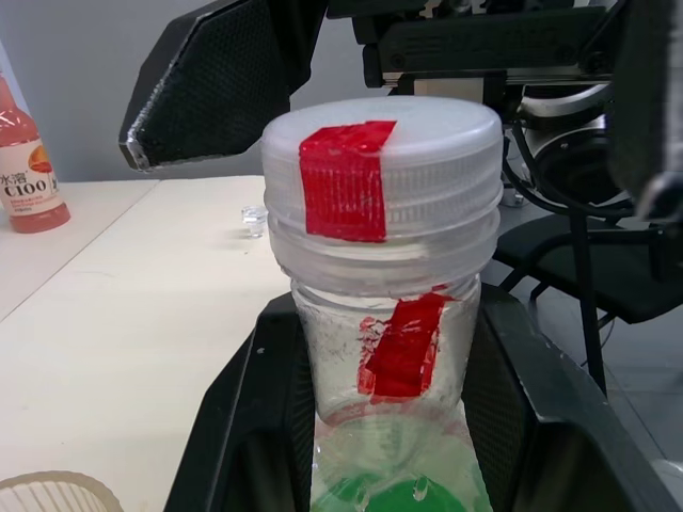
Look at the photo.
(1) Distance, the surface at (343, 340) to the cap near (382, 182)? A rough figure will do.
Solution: 1 in
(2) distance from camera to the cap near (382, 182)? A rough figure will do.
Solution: 2 in
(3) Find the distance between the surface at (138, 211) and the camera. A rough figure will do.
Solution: 21 in
